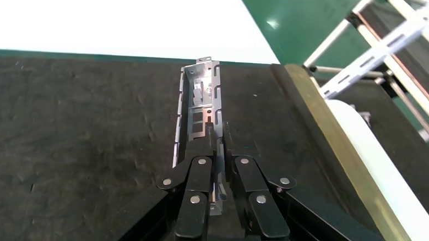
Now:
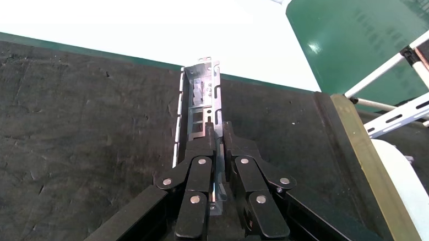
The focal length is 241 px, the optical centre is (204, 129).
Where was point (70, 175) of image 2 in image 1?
[57, 171]
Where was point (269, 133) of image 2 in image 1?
[234, 107]
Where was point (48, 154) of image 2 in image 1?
[31, 155]
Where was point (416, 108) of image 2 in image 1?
[360, 66]
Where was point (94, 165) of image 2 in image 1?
[77, 158]
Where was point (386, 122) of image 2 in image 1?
[338, 83]
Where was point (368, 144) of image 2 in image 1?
[323, 106]
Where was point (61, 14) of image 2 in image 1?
[12, 20]
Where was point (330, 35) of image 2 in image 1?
[284, 9]
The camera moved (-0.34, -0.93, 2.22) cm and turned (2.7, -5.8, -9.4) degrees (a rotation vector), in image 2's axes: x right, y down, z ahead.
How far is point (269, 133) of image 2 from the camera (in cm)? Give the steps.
Match in image 1: (234, 107)
Lens distortion: small
With the camera's turn undone = (234, 107) rotated by (-2.7, 5.8, 9.4) degrees = (261, 125)
Disparity in x = 261 - 269 = -8 px, too small to triangulate
Depth ≈ 25.8 cm
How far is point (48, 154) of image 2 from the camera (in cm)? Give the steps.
Match in image 1: (31, 155)
Lens distortion: small
With the camera's turn undone = (31, 155) rotated by (-2.7, 5.8, 9.4) degrees = (62, 139)
Disparity in y = 139 - 154 = -15 px
Pixels from centre = 139 - 129 = 10 px
Depth = (focal length · move down - pixels from centre · move ahead) / disparity = (241 · (-0.93) - 10 · 2.22) / (-15) = (-224.13 - 22.2) / (-15) = -246.33 / (-15) = 16.4 cm
